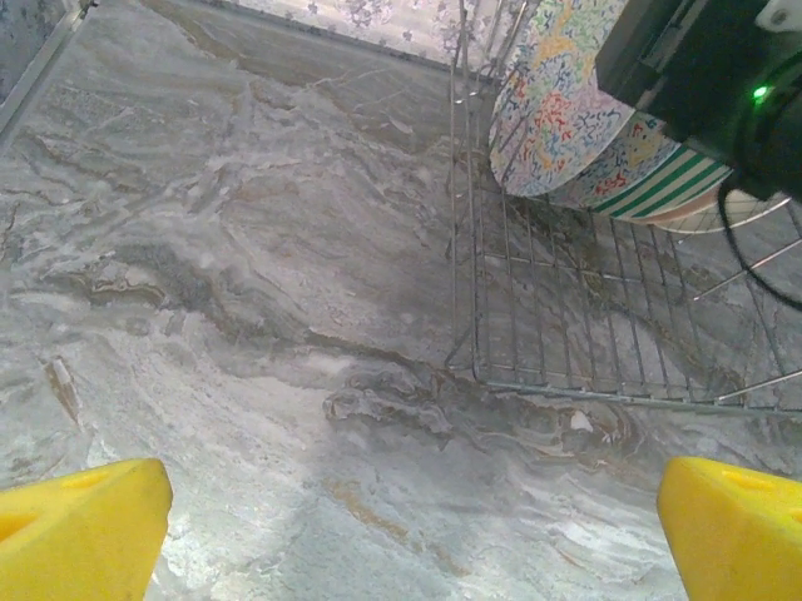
Lining my fingers up with the dish rack at (578, 303) takes a sideways move of one hundred sixty-seven millimetres to the right.
The arm's lateral step to align the jaws with the green-white striped plate at (686, 174) is two hundred forty-three millimetres to the right.
Counting only the direction the gripper points, the green-white striped plate at (686, 174) is ahead of the jaw tips by three hundred seventy-five millimetres.
In the pointing direction, the distance still to close between the jaws and the dish rack at (578, 303) is three hundred seventy-nine millimetres.
